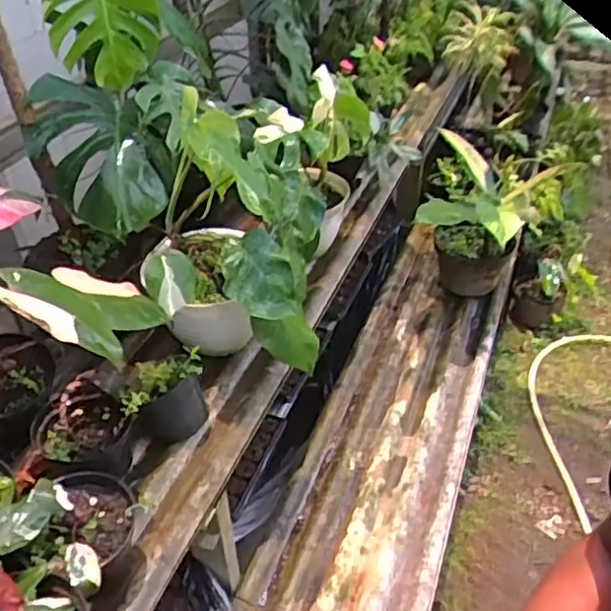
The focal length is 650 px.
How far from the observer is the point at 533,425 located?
2045mm

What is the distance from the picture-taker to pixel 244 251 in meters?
1.000

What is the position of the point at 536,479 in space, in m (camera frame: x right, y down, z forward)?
(0.677, 0.510, 1.892)

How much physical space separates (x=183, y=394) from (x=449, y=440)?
0.690 m

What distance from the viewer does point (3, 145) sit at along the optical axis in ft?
3.717

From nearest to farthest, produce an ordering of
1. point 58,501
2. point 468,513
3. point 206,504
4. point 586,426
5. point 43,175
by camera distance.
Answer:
1. point 58,501
2. point 206,504
3. point 43,175
4. point 468,513
5. point 586,426

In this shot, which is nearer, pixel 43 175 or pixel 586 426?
pixel 43 175

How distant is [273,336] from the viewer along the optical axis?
1.092 meters

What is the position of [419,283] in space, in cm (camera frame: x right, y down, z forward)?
(33.8, -6.6, 192.0)

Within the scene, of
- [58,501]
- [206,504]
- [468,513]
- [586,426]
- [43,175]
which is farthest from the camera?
[586,426]

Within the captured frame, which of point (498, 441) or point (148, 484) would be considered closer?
point (148, 484)

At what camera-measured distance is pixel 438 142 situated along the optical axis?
2116 mm

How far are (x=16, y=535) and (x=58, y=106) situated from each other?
718mm

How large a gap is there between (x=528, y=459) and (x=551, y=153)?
3.573 ft

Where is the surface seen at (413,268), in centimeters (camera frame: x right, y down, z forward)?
(33.6, -11.5, 201.2)

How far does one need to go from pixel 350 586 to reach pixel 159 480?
0.441m

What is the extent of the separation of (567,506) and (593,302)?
970 mm

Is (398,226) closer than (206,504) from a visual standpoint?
No

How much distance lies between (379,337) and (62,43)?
1.033 m

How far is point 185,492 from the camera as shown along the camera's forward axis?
102.7cm

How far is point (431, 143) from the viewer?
2153mm

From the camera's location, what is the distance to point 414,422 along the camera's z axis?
1.529 m

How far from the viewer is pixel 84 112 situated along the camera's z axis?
1.152 meters
